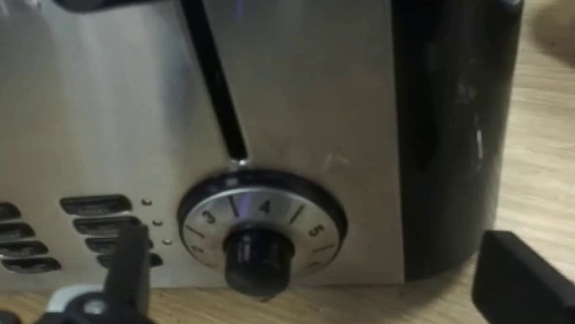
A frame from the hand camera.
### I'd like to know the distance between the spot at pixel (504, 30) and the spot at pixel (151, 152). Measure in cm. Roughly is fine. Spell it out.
Nine centimetres.

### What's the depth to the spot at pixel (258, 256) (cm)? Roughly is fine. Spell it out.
Seventeen centimetres.

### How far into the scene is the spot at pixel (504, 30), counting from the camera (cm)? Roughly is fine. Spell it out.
Fifteen centimetres.

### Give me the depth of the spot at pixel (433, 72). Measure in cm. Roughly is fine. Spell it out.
Fourteen centimetres.

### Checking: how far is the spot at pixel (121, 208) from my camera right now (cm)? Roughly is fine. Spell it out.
Eighteen centimetres.

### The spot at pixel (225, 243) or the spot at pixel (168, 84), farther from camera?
The spot at pixel (225, 243).

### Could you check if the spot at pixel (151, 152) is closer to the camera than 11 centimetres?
No.

